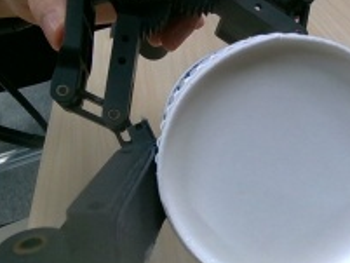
What's the z-distance of the cup @ (x=290, y=160) from the camera, in metres? Tell me briefly. -> Depth: 0.082 m.
What's the z-distance of the spot at pixel (x=119, y=72) from the camera, in metres? Tell me briefly. -> Depth: 0.165 m.
What's the z-distance of the spot at pixel (x=314, y=72) from the camera, in metres? Tell me briefly. -> Depth: 0.080 m.
